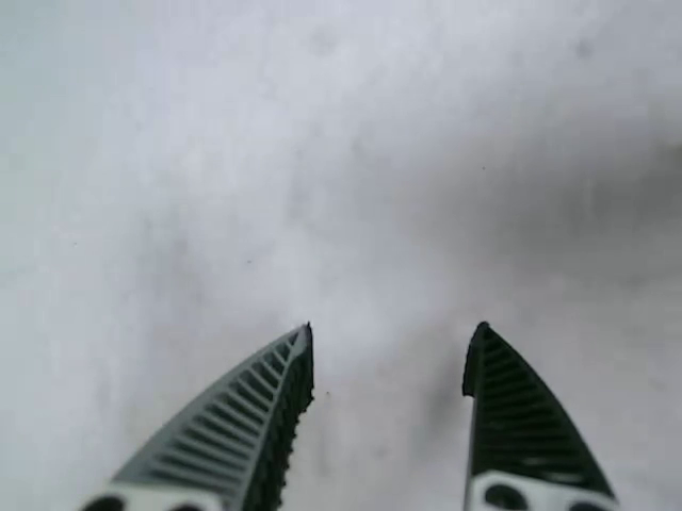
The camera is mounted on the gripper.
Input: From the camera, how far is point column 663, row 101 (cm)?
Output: 12.8 cm
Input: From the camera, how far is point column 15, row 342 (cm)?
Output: 20.3 cm
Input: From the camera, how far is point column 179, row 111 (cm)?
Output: 19.4 cm
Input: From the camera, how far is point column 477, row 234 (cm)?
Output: 13.7 cm
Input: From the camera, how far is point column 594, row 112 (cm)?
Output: 13.4 cm
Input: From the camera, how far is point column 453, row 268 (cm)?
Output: 14.0 cm
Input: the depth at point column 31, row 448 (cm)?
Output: 19.0 cm
